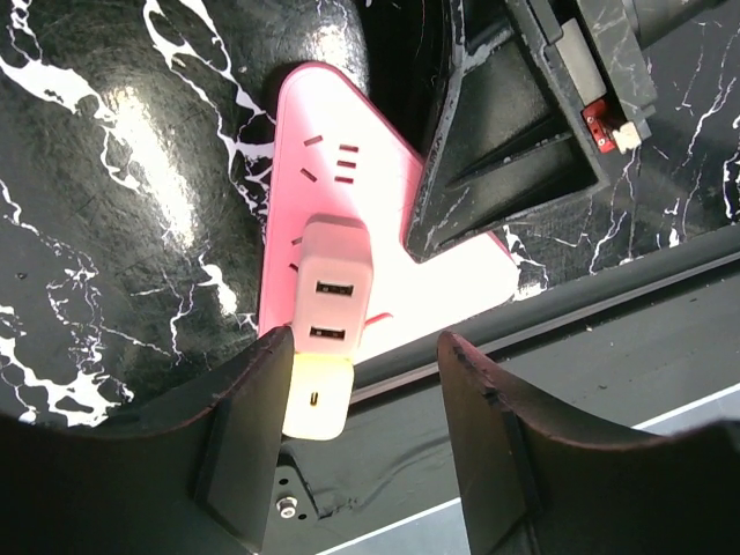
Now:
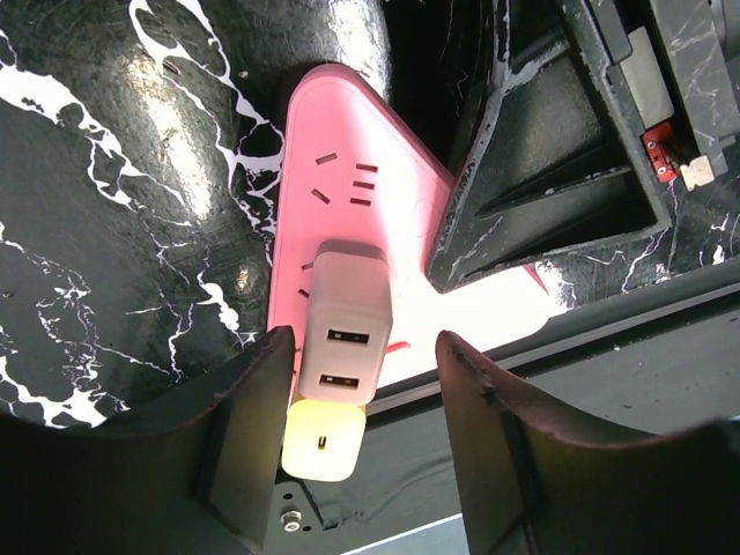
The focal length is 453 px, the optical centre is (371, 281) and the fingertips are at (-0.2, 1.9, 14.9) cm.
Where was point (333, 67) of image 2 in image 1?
[321, 62]
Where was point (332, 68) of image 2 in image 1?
[319, 63]
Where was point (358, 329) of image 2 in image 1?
[343, 281]
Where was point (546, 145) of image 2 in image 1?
[502, 121]
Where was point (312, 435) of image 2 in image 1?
[305, 391]
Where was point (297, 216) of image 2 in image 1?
[288, 195]
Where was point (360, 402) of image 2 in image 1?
[347, 354]
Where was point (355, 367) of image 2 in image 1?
[341, 318]
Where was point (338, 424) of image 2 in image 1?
[327, 378]
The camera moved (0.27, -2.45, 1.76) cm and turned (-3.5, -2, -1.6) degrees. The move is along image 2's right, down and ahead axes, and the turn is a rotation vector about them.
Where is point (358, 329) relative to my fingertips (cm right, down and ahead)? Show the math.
Match in image 1: (343, 281)
Lens distortion: small
Without the rotation = (343, 281) rotated by (3.5, 2, 1.6) degrees = (359, 253)
Shift in y = 253 - 329 = -76 px
Pixels from centre = 253 - 281 = -28 px
Depth = (focal length · move down - pixels from centre · move ahead) / shift = (453 · (-2.45) - (-28) · 1.76) / (-76) = (-1109.85 - (-49.28)) / (-76) = -1060.57 / (-76) = 14.0 cm
Right of the camera = (x - centre x) · depth / focal length = (358 - 371) · 14.0 / 453 = -0.4 cm
Down from the camera = (y - centre y) · depth / focal length = (329 - 281) · 14.0 / 453 = 1.5 cm
Offset = (right, down, depth) - fingertips = (-0.4, 1.5, 14.0) - (-0.2, 1.9, 14.9) = (-0.2, -0.4, -0.9) cm
Is that point where the fingertips would close? maybe
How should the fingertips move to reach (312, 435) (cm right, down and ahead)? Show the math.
Match in image 1: (305, 391)
Lens distortion: small
Without the rotation = (305, 391) rotated by (3.5, 2, 1.6) degrees = (319, 360)
Shift in y = 360 - 435 = -75 px
Pixels from centre = 360 - 281 = 79 px
Depth = (focal length · move down - pixels from centre · move ahead) / shift = (453 · (-2.45) - 79 · 1.76) / (-75) = (-1109.85 - 139.04) / (-75) = -1248.89 / (-75) = 16.7 cm
Right of the camera = (x - centre x) · depth / focal length = (312 - 371) · 16.7 / 453 = -2.2 cm
Down from the camera = (y - centre y) · depth / focal length = (435 - 281) · 16.7 / 453 = 5.7 cm
Offset = (right, down, depth) - fingertips = (-2.2, 5.7, 16.7) - (-0.2, 1.9, 14.9) = (-2.0, 3.8, 1.8) cm
Is that point where the fingertips would close? no
